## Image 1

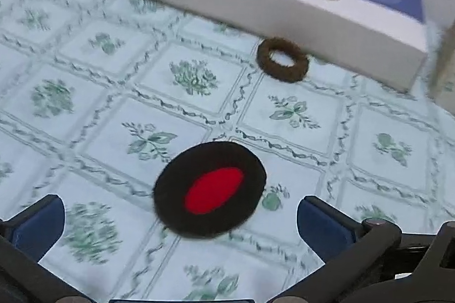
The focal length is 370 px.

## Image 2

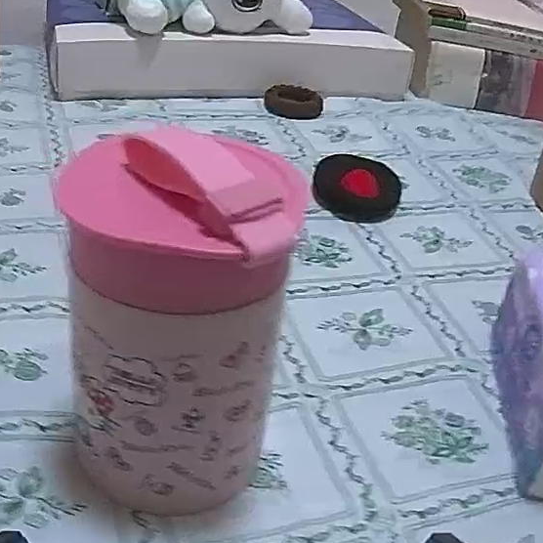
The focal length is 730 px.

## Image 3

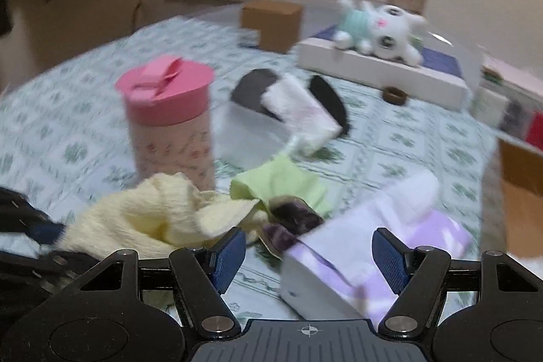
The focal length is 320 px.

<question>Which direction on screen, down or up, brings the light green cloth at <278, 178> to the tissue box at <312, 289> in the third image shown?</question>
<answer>Down</answer>
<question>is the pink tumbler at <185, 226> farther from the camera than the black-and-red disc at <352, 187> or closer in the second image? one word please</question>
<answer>Closer</answer>
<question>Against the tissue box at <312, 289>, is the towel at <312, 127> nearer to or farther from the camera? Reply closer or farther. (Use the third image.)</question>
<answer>Farther</answer>
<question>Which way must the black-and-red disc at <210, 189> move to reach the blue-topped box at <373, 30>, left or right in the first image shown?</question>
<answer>Right</answer>
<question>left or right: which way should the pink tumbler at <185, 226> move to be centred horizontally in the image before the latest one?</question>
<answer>Right</answer>
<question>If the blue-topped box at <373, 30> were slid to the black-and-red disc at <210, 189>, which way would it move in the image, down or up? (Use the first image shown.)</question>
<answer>Down</answer>
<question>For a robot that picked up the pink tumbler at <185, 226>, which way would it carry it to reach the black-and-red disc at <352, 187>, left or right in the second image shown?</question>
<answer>Right</answer>
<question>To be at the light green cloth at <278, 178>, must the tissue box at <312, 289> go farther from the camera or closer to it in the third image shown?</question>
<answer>Farther</answer>
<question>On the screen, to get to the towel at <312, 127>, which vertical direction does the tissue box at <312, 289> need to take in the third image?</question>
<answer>Up</answer>
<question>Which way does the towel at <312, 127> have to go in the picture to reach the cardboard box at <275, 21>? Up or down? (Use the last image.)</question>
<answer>Up</answer>
